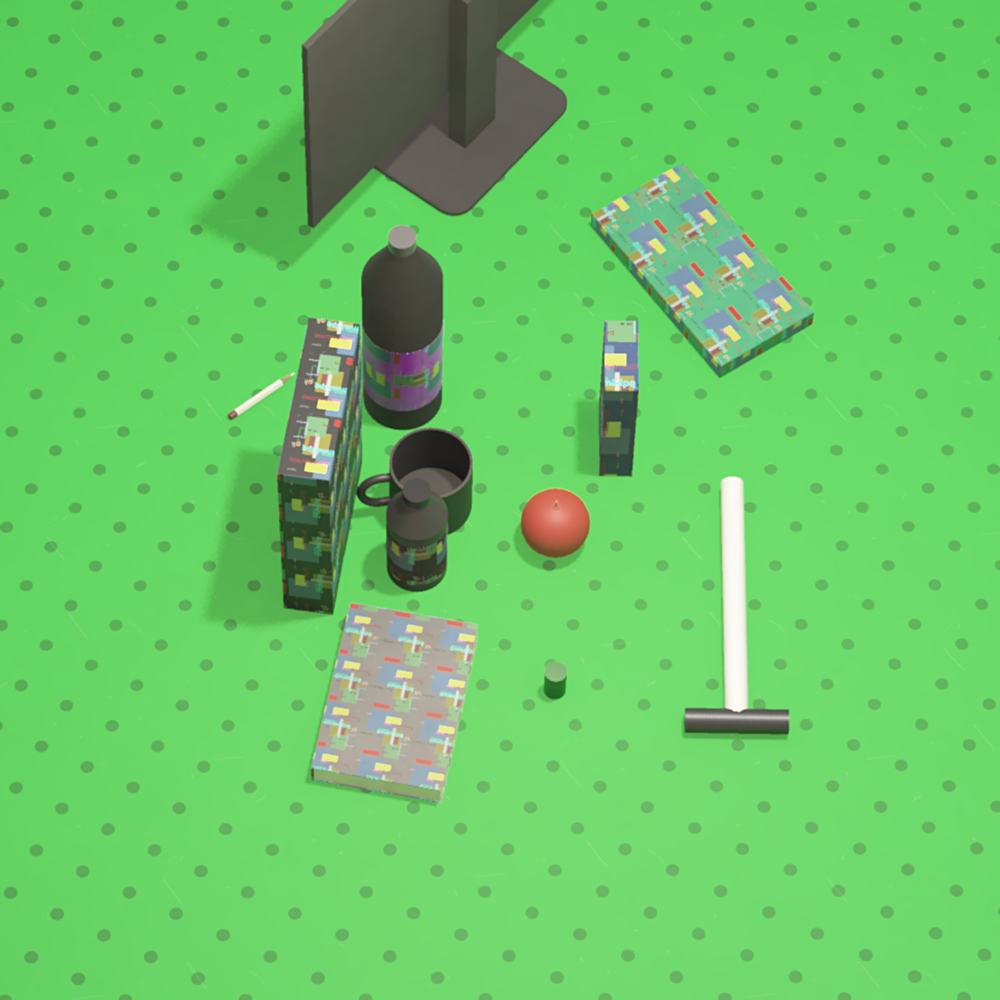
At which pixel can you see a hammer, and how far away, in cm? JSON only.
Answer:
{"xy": [735, 636], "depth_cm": 482.1}

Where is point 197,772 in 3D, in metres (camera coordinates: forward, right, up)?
(4.754, -0.318, -0.287)

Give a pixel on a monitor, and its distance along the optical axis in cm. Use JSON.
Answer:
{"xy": [419, 101], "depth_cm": 504.9}

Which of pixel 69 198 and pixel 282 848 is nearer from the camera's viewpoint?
pixel 282 848

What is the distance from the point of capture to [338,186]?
196.64 inches

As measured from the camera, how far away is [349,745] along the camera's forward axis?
4.74 meters

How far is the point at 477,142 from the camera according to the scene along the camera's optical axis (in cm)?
517.2

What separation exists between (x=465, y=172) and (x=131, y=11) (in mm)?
455

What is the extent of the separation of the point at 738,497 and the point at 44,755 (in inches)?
31.59

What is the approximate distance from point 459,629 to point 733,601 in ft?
0.97

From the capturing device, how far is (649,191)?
201.61 inches

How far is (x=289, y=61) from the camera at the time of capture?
17.192ft

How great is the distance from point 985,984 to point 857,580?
493 millimetres

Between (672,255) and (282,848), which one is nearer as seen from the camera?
(282,848)

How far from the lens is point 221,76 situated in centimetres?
522.7

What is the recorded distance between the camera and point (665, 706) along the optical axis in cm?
480.4

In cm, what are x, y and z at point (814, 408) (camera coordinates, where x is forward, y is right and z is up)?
(500.3, 34.8, 10.1)

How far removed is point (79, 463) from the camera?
16.242ft
